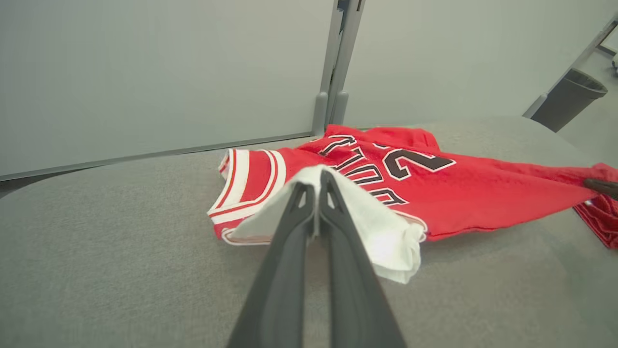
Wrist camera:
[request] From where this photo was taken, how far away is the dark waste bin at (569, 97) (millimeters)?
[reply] 944 millimeters
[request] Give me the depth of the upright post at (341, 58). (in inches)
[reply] 25.9 inches
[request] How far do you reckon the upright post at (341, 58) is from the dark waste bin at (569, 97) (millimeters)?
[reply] 1068 millimeters
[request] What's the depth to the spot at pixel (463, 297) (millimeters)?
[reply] 259 millimeters
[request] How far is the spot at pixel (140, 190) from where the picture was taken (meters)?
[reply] 0.300 meters
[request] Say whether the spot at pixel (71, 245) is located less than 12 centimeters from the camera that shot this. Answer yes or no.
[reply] no
